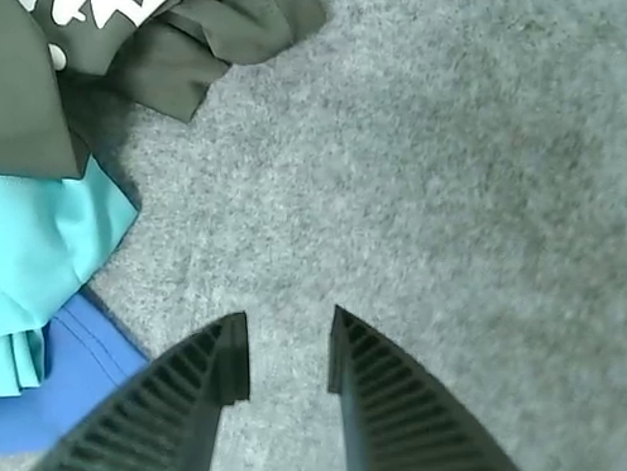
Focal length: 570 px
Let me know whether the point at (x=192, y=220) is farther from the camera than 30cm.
No
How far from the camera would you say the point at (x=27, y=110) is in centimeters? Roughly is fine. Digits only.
18
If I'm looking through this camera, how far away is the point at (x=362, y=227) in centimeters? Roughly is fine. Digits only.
24
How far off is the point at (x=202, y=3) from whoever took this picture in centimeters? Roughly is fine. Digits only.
21
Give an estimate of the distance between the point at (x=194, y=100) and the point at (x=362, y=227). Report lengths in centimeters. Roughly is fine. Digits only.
9
